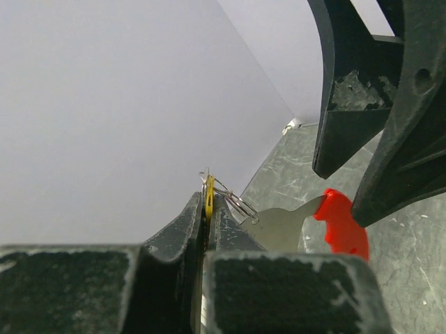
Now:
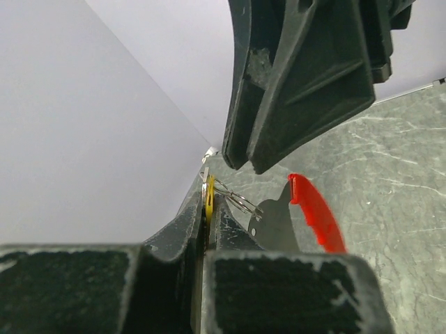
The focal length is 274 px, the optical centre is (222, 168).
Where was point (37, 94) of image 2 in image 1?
[134, 53]
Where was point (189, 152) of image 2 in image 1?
[270, 121]
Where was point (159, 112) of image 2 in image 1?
[246, 77]
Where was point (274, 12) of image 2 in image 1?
moved
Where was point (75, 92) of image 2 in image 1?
[167, 52]
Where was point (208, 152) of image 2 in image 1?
[290, 124]
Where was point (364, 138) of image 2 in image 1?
out of view
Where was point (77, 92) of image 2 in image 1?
[168, 52]
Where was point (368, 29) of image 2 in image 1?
moved
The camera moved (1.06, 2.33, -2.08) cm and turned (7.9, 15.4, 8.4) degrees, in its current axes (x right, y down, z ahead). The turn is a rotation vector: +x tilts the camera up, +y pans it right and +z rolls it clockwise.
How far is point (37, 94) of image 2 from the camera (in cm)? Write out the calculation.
In image 1: (134, 53)
Lens distortion: small
Corrected for the turn = (134, 53) rotated by (-7.9, -15.4, -8.4) degrees = (34, 103)
Disparity in y = 103 − 94 = 9 px, too small to triangulate
Estimated depth ≈ 56.1 cm
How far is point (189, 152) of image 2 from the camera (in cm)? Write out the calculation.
In image 1: (270, 121)
Lens distortion: small
Corrected for the turn = (270, 121) rotated by (-7.9, -15.4, -8.4) degrees = (191, 159)
Disparity in y = 159 − 152 = 7 px, too small to triangulate
Estimated depth ≈ 87.7 cm
